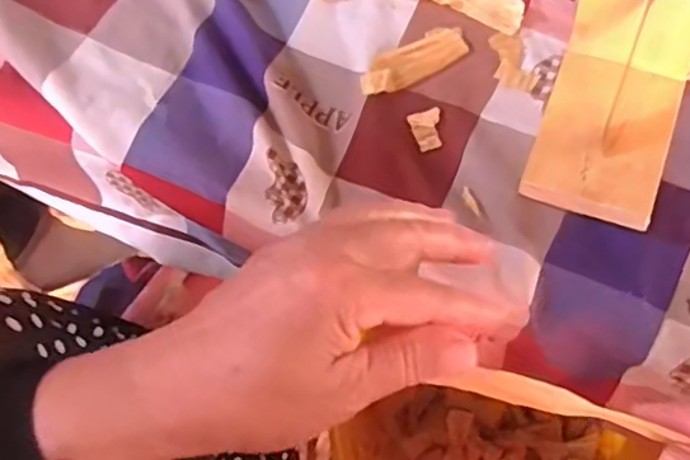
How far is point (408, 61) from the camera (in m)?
0.475
